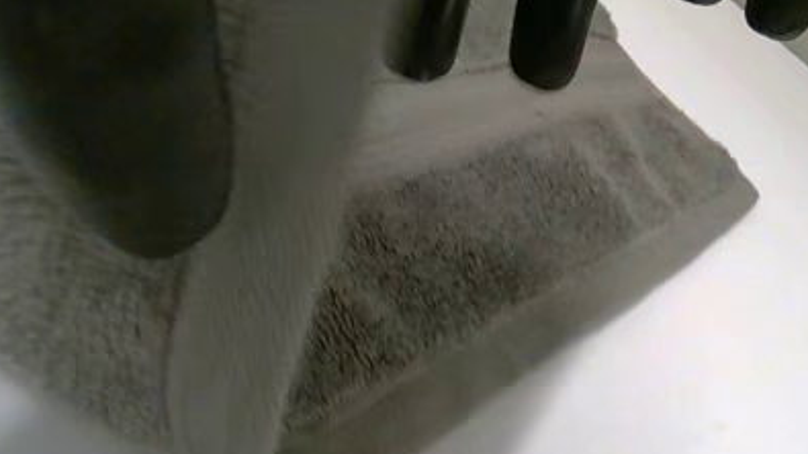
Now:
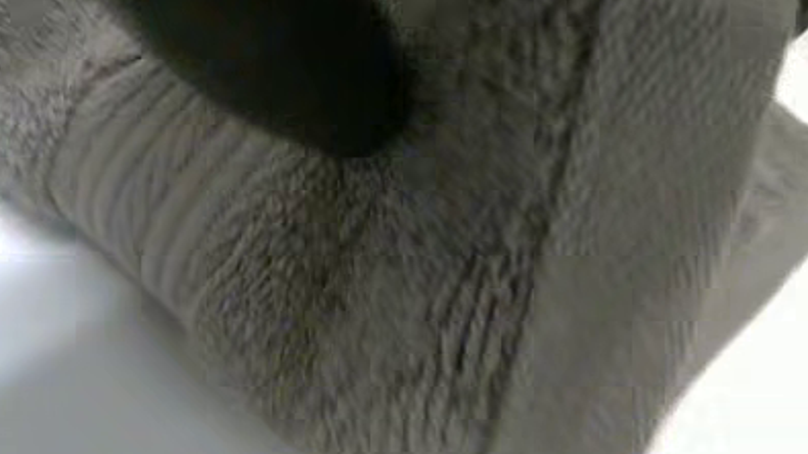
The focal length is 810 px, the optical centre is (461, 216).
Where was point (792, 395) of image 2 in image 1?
[672, 399]
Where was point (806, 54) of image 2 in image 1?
[730, 68]
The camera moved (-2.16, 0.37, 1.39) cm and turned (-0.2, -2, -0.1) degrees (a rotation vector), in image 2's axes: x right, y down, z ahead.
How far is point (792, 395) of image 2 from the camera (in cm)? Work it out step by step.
Same point in image 1: (672, 399)
Lens distortion: small
With the camera's turn undone = (672, 399) rotated by (0.2, 2, 0.1) degrees = (702, 398)
Parallax in x = 702 - 792 = -90 px
Pixels from centre = 702 - 461 = 241 px
Depth = (focal length * move right - pixels from centre * move ahead) / parallax = (810 * (-2.16) - 241 * 1.39) / (-90) = (-1749.6 - 334.99) / (-90) = -2084.59 / (-90) = 23.2 cm
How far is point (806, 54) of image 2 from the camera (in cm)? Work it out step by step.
Same point in image 1: (730, 68)
Lens distortion: small
With the camera's turn undone = (730, 68) rotated by (0.2, 2, 0.1) degrees = (762, 64)
Parallax in x = 762 - 806 = -44 px
Pixels from centre = 762 - 461 = 301 px
Depth = (focal length * move right - pixels from centre * move ahead) / parallax = (810 * (-2.16) - 301 * 1.39) / (-44) = (-1749.6 - 418.39) / (-44) = -2167.99 / (-44) = 49.3 cm
